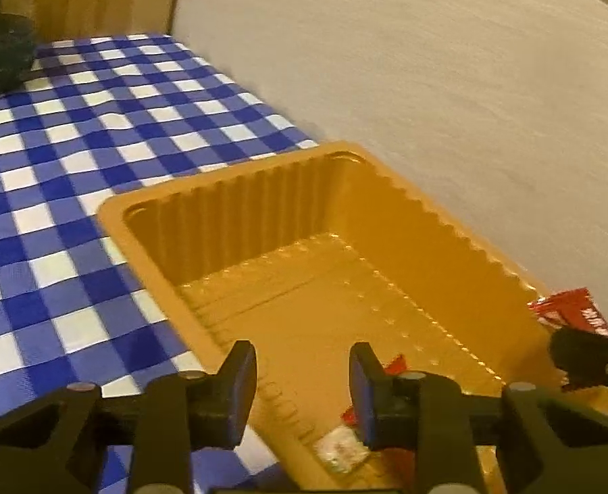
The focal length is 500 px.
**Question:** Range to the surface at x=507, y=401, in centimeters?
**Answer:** 9.1

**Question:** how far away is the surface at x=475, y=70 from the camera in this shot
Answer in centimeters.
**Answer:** 35.9

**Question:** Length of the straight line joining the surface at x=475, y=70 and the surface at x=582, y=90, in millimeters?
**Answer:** 89

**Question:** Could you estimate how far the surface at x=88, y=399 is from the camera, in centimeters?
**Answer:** 8.9

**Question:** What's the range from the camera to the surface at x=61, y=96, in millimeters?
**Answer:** 465

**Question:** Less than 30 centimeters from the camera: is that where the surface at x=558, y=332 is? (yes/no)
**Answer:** yes

